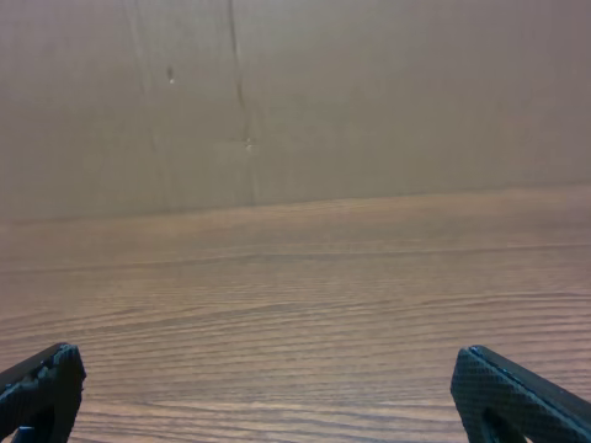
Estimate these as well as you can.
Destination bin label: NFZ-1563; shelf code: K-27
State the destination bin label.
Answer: NFZ-1563
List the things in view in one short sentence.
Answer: A wood-grain surface, a plain grey-brown panel behind it and two black gripper fingers are in view.
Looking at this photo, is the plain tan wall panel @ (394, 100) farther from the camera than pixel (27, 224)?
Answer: Nope.
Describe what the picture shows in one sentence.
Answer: An open gripper faces a bare brown wood-grain surface with a smooth, slightly marked grey-brown panel beyond it.
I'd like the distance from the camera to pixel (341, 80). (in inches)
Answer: 22 inches.
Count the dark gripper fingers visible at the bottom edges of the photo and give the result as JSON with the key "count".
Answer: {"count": 2}
